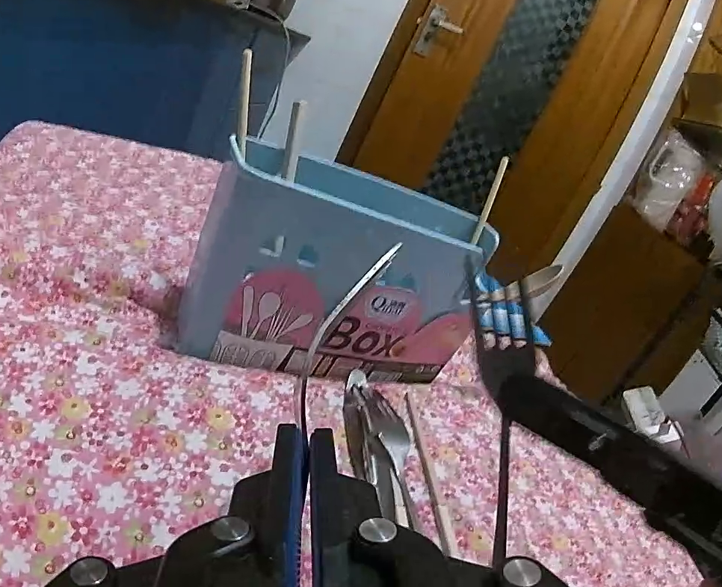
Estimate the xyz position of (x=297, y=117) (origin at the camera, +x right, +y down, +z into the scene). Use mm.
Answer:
(-34, -99, 244)

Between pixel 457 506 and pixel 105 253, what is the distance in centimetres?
27.1

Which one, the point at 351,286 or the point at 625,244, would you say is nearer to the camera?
the point at 351,286

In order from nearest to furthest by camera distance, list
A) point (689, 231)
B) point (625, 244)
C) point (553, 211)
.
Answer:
1. point (689, 231)
2. point (625, 244)
3. point (553, 211)

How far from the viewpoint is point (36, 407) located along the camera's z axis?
16.0cm

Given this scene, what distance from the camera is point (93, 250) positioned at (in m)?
0.268

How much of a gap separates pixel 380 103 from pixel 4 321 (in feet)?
4.517

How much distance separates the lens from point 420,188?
1.526 m

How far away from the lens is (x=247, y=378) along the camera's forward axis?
0.800 ft

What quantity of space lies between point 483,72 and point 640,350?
964 millimetres

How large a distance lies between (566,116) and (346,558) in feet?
5.373

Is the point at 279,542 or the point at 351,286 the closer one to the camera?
the point at 279,542

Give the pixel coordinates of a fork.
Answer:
(320, 334)

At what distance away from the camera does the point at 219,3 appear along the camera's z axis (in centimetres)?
78.3

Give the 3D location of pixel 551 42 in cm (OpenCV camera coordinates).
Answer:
(65.3, -83.7, 128.1)

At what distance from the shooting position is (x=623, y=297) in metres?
1.191

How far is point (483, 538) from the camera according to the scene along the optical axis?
0.717 feet

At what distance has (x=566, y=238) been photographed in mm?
1580
